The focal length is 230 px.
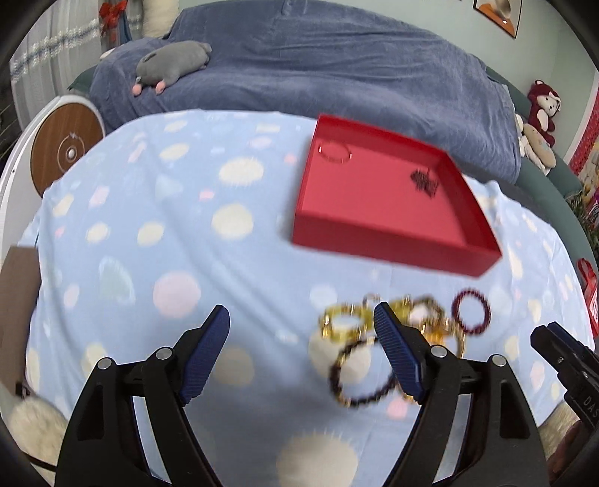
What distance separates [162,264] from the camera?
193 millimetres

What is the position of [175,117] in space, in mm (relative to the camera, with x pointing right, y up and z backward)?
(-277, 280, -402)

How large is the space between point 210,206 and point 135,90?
0.984 m

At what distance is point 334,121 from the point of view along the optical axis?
0.336m

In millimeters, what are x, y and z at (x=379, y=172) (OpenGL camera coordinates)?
(122, 108, -327)

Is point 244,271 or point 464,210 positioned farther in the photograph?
point 464,210

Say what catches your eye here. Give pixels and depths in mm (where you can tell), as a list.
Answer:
- red bead bracelet [472, 310]
- red tray [389, 240]: 195 mm
- thin gold hoop [335, 153]
- blue cover [318, 64]: 892 mm
- grey plush toy [172, 64]: 666 mm
- dark bead bracelet [359, 378]

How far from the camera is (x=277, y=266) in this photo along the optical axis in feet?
0.685

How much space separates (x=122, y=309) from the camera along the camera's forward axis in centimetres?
15.8

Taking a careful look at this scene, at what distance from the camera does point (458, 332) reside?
0.586 feet

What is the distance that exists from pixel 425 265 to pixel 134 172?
410 mm

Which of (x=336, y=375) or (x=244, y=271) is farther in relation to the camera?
(x=244, y=271)

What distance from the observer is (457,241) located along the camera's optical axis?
260mm

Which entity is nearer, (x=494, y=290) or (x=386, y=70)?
(x=494, y=290)

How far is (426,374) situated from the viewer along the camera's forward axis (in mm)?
63

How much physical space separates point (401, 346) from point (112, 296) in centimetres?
23.5

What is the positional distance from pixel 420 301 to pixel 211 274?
0.195 meters

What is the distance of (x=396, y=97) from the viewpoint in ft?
2.715
